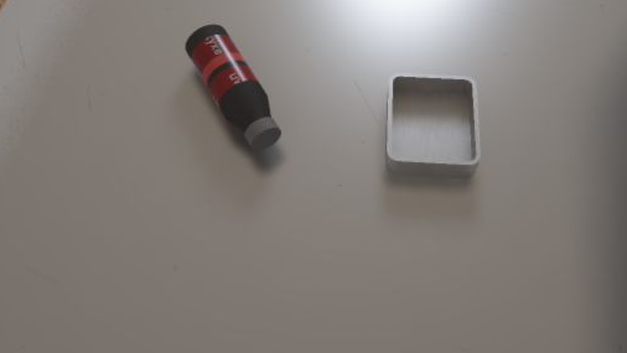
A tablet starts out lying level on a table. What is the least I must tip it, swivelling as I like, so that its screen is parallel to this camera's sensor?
28 degrees
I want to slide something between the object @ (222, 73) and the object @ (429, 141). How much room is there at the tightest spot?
9.5 cm
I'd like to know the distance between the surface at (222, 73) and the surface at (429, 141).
20.0 cm
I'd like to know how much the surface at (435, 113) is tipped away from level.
0 degrees
